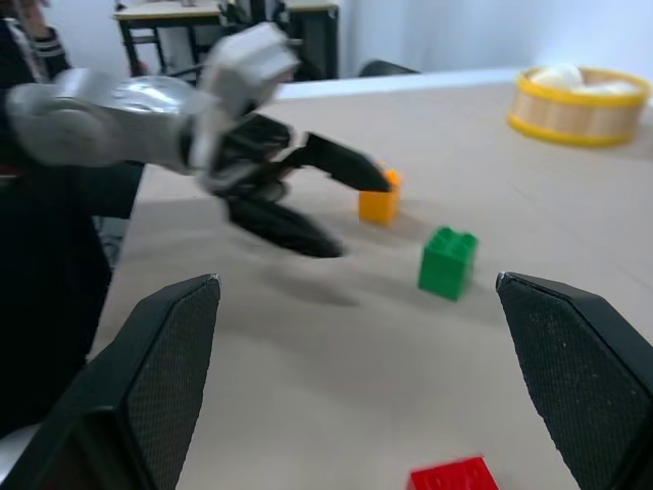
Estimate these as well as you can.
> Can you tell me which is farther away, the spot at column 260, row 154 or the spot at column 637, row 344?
spot at column 260, row 154
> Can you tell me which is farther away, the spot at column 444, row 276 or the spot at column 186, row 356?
spot at column 444, row 276
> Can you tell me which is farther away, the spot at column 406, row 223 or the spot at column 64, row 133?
spot at column 406, row 223
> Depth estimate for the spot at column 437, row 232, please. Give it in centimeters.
28.6
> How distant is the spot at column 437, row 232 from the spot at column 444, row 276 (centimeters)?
3.1
